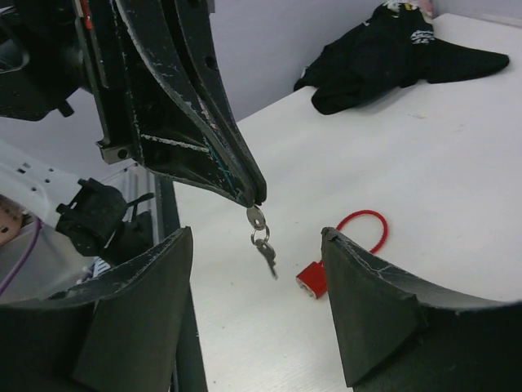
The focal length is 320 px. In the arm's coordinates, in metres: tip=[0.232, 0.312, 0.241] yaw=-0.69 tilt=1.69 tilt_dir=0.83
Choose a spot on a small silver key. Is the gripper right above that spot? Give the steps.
Small silver key: at (256, 218)
Spot straight below the gripper: (342, 381)
Gap right in the picture ≈ -0.004 m
Gap up in the picture ≈ 0.017 m
Picture right, in the arm's axes = (cos(yaw), sin(yaw)) = (cos(-0.69), sin(-0.69)) = (0.771, -0.637)
Picture up, in the arm's axes = (-sin(yaw), cos(yaw)) = (0.637, 0.771)
Move = gap right × picture right + gap up × picture up = -0.004 × (0.771, -0.637) + 0.017 × (0.637, 0.771) = (0.008, 0.016) m
New position = tip + move = (0.232, 0.312) + (0.008, 0.016) = (0.240, 0.328) m
Length of the move = √(0.008² + 0.016²) = 0.018 m
Lined up (within 0.02 m)? 0.018 < 0.02, so yes
